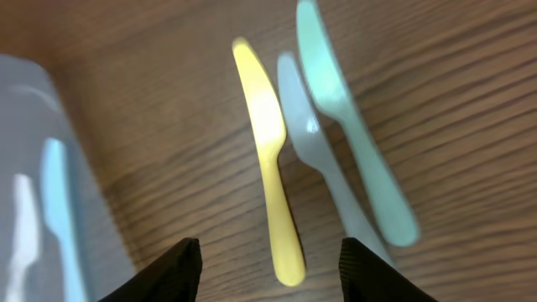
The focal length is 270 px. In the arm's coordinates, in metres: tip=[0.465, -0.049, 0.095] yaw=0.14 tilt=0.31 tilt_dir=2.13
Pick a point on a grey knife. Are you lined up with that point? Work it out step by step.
Grey knife: pixel (322, 168)
Where the gripper would land: (284, 178)
Offset right in the picture ≈ 0.026 m
Offset up in the picture ≈ 0.010 m
Picture right, in the arm's axes = (cos(yaw), sin(yaw)) = (cos(0.14), sin(0.14)) = (0.990, 0.140)
Picture up, in the arm's axes = (-sin(yaw), cos(yaw)) = (-0.140, 0.990)
Move = offset right · picture right + offset up · picture up = 0.026 · (0.990, 0.140) + 0.010 · (-0.140, 0.990) = (0.024, 0.014) m
Target = tip + move = (0.465, -0.049) + (0.024, 0.014) = (0.489, -0.035) m
Length of the move = √(0.024² + 0.014²) = 0.028 m
Lined up (within 0.02 m)? 0.028 ≥ 0.02, so no
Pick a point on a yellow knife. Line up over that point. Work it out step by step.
Yellow knife: pixel (267, 151)
Where the gripper would land: (284, 178)
Offset right in the picture ≈ -0.012 m
Offset up in the picture ≈ 0.020 m
Picture right, in the arm's axes = (cos(yaw), sin(yaw)) = (cos(0.14), sin(0.14)) = (0.990, 0.140)
Picture up, in the arm's axes = (-sin(yaw), cos(yaw)) = (-0.140, 0.990)
Move = offset right · picture right + offset up · picture up = -0.012 · (0.990, 0.140) + 0.020 · (-0.140, 0.990) = (-0.015, 0.018) m
Target = tip + move = (0.465, -0.049) + (-0.015, 0.018) = (0.450, -0.031) m
Length of the move = √((-0.015)² + 0.018²) = 0.023 m
Lined up before moving (within 0.02 m)? 0.023 ≥ 0.02, so no
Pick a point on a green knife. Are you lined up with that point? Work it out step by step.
Green knife: pixel (352, 143)
Where the gripper would land: (284, 178)
Offset right in the picture ≈ 0.045 m
Offset up in the picture ≈ 0.026 m
Picture right, in the arm's axes = (cos(yaw), sin(yaw)) = (cos(0.14), sin(0.14)) = (0.990, 0.140)
Picture up, in the arm's axes = (-sin(yaw), cos(yaw)) = (-0.140, 0.990)
Move = offset right · picture right + offset up · picture up = 0.045 · (0.990, 0.140) + 0.026 · (-0.140, 0.990) = (0.041, 0.032) m
Target = tip + move = (0.465, -0.049) + (0.041, 0.032) = (0.506, -0.017) m
Length of the move = √(0.041² + 0.032²) = 0.052 m
Lined up (within 0.02 m)? 0.052 ≥ 0.02, so no
